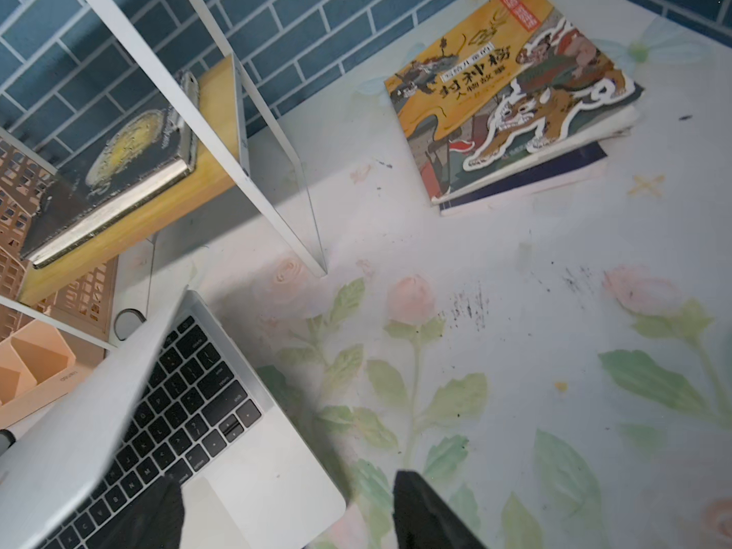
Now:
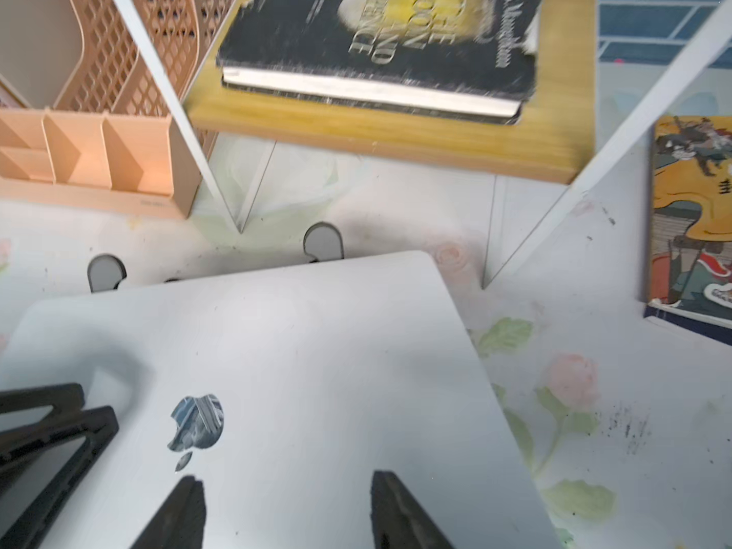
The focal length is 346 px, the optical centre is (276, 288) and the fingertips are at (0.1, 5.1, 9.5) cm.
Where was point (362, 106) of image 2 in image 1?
[111, 224]
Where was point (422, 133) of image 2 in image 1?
[159, 214]
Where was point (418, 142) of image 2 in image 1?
[161, 220]
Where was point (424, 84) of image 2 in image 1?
[127, 188]
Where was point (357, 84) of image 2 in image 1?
[96, 214]
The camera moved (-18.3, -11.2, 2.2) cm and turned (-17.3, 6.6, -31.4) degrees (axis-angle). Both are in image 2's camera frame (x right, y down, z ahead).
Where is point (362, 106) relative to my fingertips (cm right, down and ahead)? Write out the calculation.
Match in image 1: (111, 224)
Lens distortion: small
Corrected for the turn = (111, 224) rotated by (17.3, -6.6, 31.4) degrees = (134, -9)
Parallax in x = 134 - 362 = -228 px
Pixels from centre = 134 - 276 = -142 px
Depth = (focal length × move right - pixels from centre × move ahead) / parallax = (346 × (-18.3) - (-142) × 2.2) / (-228) = (-6331.8 - (-312.4)) / (-228) = -6019.4 / (-228) = 26.4 cm
Right of the camera ≈ 6.6 cm
Down from the camera ≈ -13.0 cm
From the fingertips = (right, down, depth) - fingertips = (6.6, -13.0, 26.4) - (0.1, 5.1, 9.5) = (6.5, -18.1, 16.9) cm
Between the fingers? no
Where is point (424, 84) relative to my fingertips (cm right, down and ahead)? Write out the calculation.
Match in image 1: (127, 188)
Lens distortion: small
Corrected for the turn = (127, 188) rotated by (17.3, -6.6, 31.4) degrees = (172, -42)
Parallax in x = 172 - 424 = -252 px
Pixels from centre = 172 - 276 = -104 px
Depth = (focal length × move right - pixels from centre × move ahead) / parallax = (346 × (-18.3) - (-104) × 2.2) / (-252) = (-6331.8 - (-228.8)) / (-252) = -6103 / (-252) = 24.2 cm
Right of the camera ≈ 10.3 cm
Down from the camera ≈ -13.4 cm
From the fingertips = (right, down, depth) - fingertips = (10.3, -13.4, 24.2) - (0.1, 5.1, 9.5) = (10.2, -18.5, 14.7) cm
Between the fingers? no
